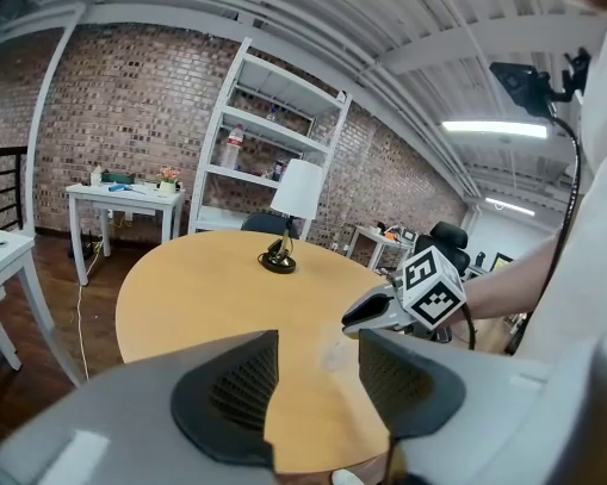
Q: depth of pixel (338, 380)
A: Around 11 inches.
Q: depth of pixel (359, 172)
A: Around 99 inches.
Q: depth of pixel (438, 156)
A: Around 120 inches.
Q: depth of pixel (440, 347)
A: Around 3 inches.
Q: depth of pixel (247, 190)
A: Around 78 inches.
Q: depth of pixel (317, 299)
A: Around 21 inches.
